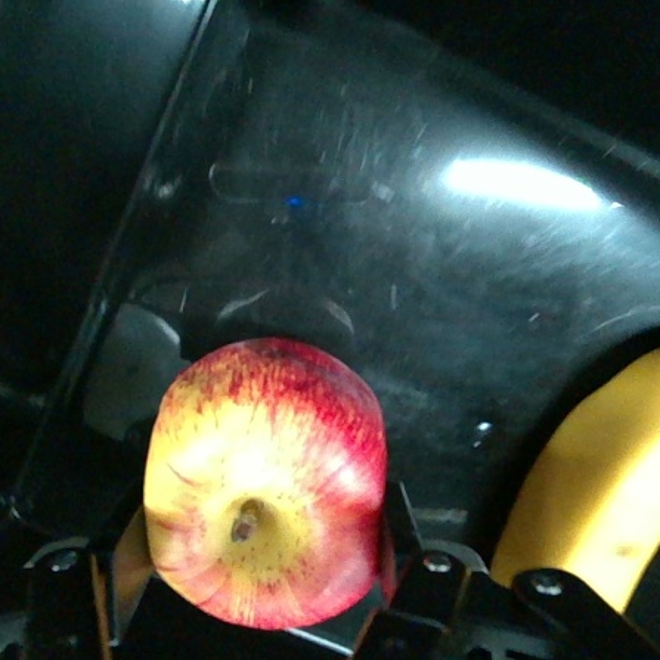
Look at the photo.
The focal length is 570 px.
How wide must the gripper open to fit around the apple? 5.9 cm
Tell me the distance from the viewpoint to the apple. 13.7 cm
